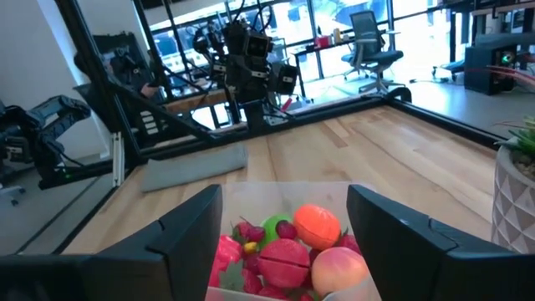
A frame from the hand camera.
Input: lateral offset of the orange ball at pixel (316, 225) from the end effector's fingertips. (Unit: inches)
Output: About 1.7 in right.
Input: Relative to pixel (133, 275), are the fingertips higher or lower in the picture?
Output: The fingertips are higher in the picture.
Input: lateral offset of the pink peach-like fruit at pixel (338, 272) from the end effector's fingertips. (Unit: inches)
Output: About 2.1 in right.
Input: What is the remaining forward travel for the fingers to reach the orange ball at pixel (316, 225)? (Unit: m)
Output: I'd say 0.145 m.
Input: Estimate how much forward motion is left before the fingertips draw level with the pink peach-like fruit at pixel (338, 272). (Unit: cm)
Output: Something like 9.0 cm.
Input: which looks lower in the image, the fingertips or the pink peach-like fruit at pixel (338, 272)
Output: In the image, the pink peach-like fruit at pixel (338, 272) appears lower than the fingertips.
